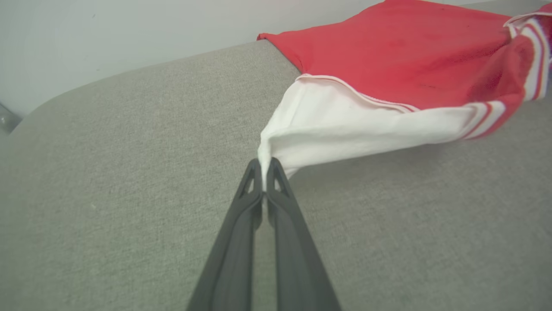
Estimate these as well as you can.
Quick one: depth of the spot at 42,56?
44.0 cm

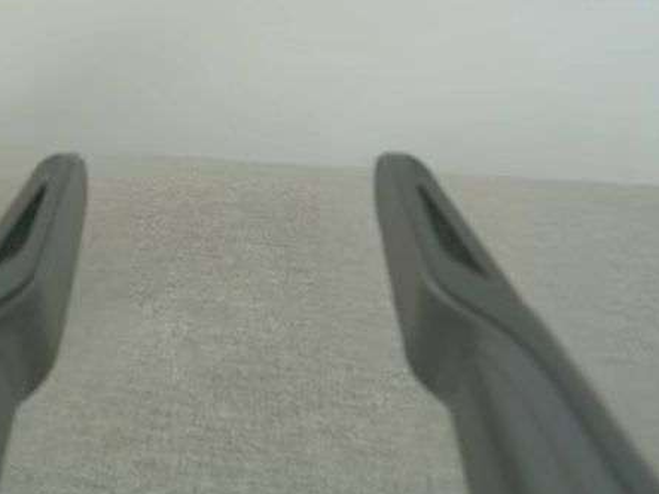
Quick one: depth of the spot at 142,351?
28.9 cm

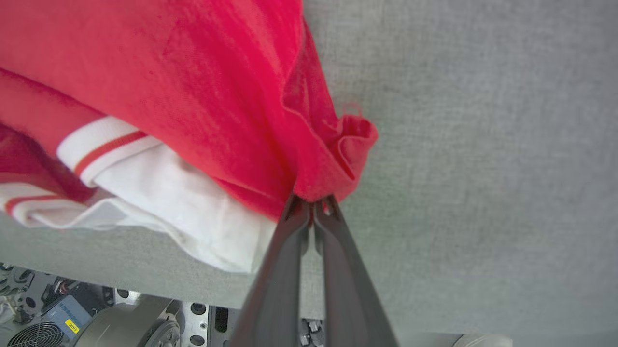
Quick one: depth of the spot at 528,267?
12.4 cm

